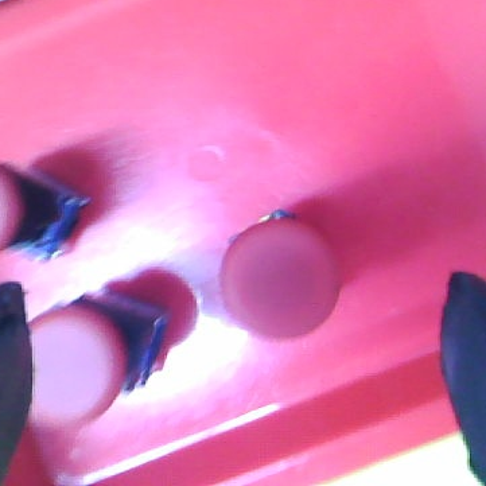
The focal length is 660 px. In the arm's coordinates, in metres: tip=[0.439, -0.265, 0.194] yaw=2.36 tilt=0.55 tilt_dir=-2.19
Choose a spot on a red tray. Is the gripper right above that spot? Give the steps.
Red tray: pixel (403, 49)
Where the gripper would land: (278, 301)
Offset right in the picture ~ 0.054 m
Offset up in the picture ~ 0.104 m
Picture right, in the arm's axes = (cos(yaw), sin(yaw)) = (cos(2.36), sin(2.36)) = (-0.710, 0.704)
Picture up, in the arm's axes = (-sin(yaw), cos(yaw)) = (-0.704, -0.710)
Move = offset right * picture right + offset up * picture up = 0.054 * (-0.710, 0.704) + 0.104 * (-0.704, -0.710) = (-0.112, -0.036) m
New position = tip + move = (0.439, -0.265) + (-0.112, -0.036) = (0.327, -0.301) m
Distance to move = sqrt((-0.112)**2 + (-0.036)**2) = 0.118 m
Lined up (within 0.02 m)? 0.118 >= 0.02, so no
